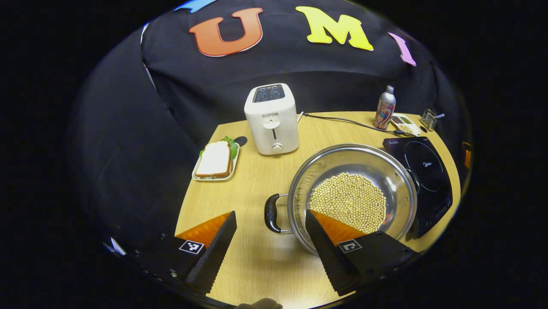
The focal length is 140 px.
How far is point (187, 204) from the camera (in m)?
0.308
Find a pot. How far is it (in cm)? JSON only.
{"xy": [345, 158], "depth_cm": 27.1}
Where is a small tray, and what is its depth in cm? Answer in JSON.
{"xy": [197, 178], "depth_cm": 35.1}
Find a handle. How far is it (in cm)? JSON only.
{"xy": [271, 211], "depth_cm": 21.9}
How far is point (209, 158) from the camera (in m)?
0.369
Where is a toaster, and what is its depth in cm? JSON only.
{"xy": [269, 107], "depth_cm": 28.3}
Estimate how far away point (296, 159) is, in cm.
36.7
